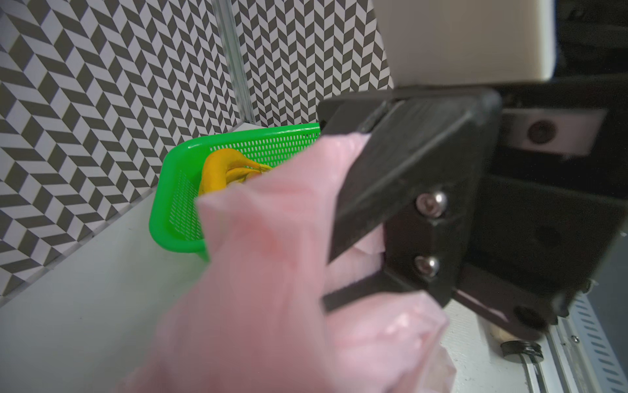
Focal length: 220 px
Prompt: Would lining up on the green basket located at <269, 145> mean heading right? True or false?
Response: false

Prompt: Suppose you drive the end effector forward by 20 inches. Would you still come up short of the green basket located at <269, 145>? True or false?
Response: false

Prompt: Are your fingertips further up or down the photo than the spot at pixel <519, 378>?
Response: up

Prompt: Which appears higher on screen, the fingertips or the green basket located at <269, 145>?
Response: the green basket located at <269, 145>

